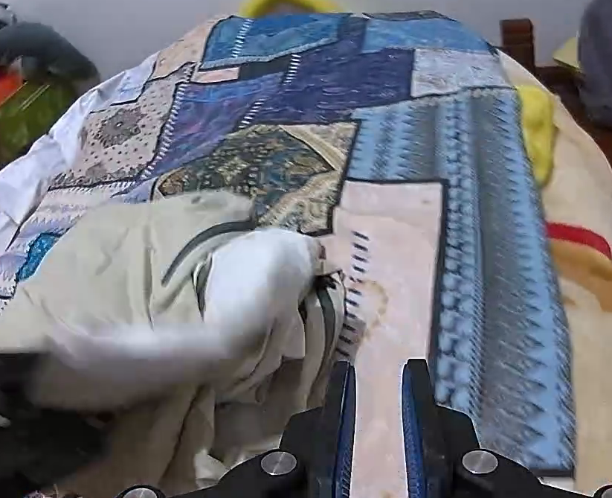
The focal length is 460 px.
### distance the spot at pixel (224, 5) and the spot at pixel (34, 411)
Options: 161 centimetres | 632 centimetres | 319 centimetres
161 centimetres

### Give me the depth of the spot at pixel (34, 411).
Options: 9 centimetres | 17 centimetres
17 centimetres

### Along the optical axis, what's the offset from the spot at pixel (610, 252) to the spot at pixel (579, 121)?
Options: 32 centimetres | 52 centimetres | 85 centimetres
85 centimetres

### Can you tell how far the spot at pixel (441, 281) is from the camera?
Options: 30 centimetres | 52 centimetres | 18 centimetres | 89 centimetres
30 centimetres

### Compute the depth difference, the spot at pixel (35, 123) minus the spot at pixel (189, 401).
Options: 134 centimetres | 190 centimetres | 270 centimetres | 383 centimetres
134 centimetres

